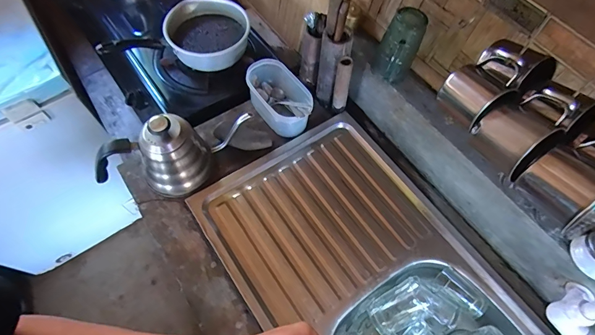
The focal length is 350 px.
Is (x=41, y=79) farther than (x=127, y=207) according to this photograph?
No

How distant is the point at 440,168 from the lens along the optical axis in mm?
690

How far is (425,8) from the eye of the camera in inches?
25.68

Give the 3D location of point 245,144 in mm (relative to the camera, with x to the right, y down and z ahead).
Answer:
(-108, -47, 719)

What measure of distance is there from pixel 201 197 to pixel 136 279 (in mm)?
971

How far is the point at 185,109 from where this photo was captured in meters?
0.82

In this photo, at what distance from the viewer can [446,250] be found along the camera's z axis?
2.182 feet

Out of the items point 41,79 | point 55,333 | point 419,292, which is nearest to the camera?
point 55,333

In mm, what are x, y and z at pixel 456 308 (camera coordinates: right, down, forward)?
(293, 258, 638)

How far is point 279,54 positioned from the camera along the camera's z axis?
1002 millimetres

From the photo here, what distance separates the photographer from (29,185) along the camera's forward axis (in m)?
1.04

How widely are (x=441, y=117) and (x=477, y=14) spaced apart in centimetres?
18.5

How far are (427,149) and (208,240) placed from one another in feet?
1.52

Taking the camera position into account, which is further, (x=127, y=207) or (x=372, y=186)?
(x=127, y=207)

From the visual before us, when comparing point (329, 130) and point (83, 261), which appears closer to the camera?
point (329, 130)

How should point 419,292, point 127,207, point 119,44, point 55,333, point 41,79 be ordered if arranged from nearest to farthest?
point 55,333 → point 419,292 → point 119,44 → point 41,79 → point 127,207

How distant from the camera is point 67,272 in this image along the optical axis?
4.768ft

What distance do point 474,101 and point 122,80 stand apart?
29.25 inches

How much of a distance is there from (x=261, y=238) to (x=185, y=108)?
1.238 ft

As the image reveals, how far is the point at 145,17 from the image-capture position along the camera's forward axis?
1.06 meters

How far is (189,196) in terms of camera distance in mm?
683

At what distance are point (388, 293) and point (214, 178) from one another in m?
0.40

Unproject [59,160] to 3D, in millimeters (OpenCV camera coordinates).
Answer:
(-708, -21, 1034)
